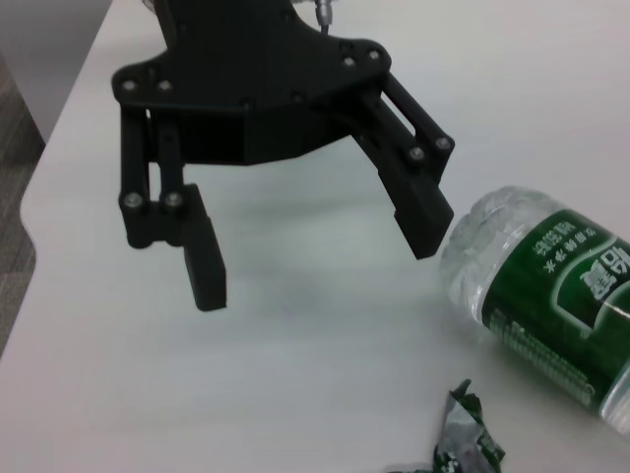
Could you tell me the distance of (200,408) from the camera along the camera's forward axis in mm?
250

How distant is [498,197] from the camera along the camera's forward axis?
24.5cm

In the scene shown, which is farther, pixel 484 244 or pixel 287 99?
pixel 484 244

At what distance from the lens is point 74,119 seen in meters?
0.415

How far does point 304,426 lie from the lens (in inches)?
9.48

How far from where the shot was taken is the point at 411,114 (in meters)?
0.191

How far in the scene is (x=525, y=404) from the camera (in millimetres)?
241

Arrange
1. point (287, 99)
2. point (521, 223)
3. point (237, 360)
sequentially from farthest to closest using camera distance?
point (237, 360), point (521, 223), point (287, 99)

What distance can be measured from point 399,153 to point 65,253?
213 millimetres

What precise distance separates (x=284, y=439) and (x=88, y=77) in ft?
1.112

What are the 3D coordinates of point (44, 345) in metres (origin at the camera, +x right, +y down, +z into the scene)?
(-0.128, 0.050, 0.278)

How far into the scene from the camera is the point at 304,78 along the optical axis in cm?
18.3

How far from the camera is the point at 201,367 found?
264mm

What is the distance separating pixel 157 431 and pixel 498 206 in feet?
0.541

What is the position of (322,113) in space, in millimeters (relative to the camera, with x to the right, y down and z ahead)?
(0, -39, 188)

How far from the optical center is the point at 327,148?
373 millimetres

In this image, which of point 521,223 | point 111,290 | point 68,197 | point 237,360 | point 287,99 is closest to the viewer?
point 287,99

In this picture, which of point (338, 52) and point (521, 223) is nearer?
point (338, 52)

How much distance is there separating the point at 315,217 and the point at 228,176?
0.217 feet

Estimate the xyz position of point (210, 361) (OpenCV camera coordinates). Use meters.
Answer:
(-0.050, 0.055, 0.266)

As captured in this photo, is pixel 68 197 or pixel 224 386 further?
pixel 68 197

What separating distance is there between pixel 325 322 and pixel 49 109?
25.97 inches

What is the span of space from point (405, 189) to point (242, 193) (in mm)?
178
